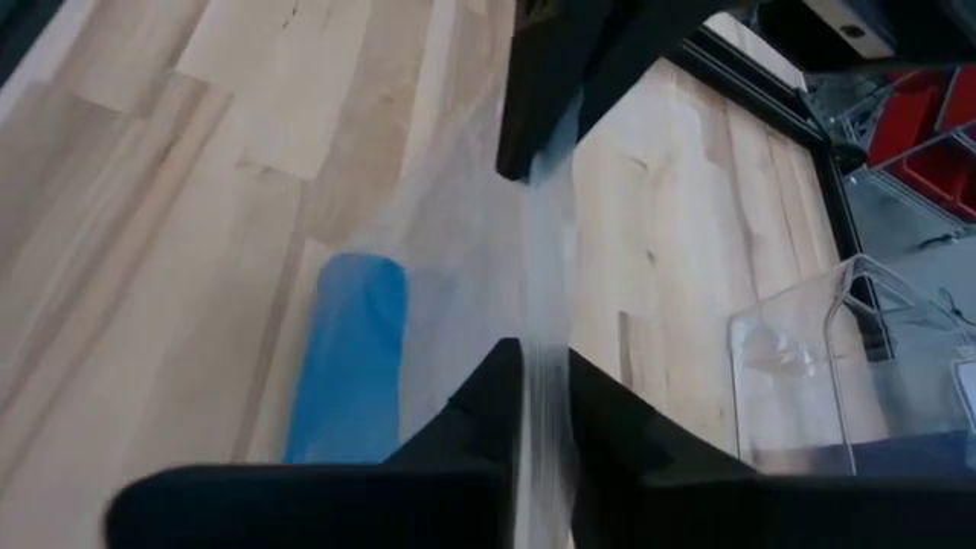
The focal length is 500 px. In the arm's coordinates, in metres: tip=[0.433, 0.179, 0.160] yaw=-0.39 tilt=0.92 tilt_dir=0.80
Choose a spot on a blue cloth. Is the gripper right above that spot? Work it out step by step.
Blue cloth: at (346, 401)
Where the gripper would land: (367, 451)
Gap right in the image: about -0.013 m
Gap up in the image: about 0.022 m
Image right, in the arm's axes = (cos(yaw), sin(yaw)) = (cos(-0.39), sin(-0.39)) = (0.925, -0.380)
Image up, in the arm's axes = (-sin(yaw), cos(yaw)) = (0.380, 0.925)
Move = gap right * image right + gap up * image up = -0.013 * (0.925, -0.380) + 0.022 * (0.380, 0.925) = (-0.004, 0.025) m
New position = tip + move = (0.433, 0.179) + (-0.004, 0.025) = (0.429, 0.204) m
Length of the move = sqrt((-0.004)^2 + 0.025^2) = 0.025 m
Lined up (within 0.02 m)? 0.025 >= 0.02, so no
